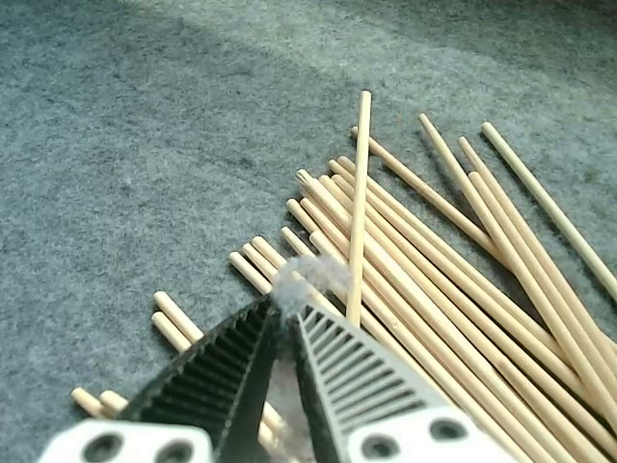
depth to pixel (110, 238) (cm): 20.1
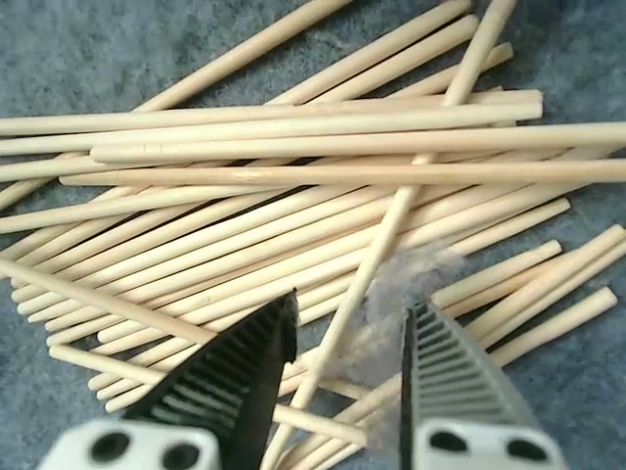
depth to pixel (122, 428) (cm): 7.6
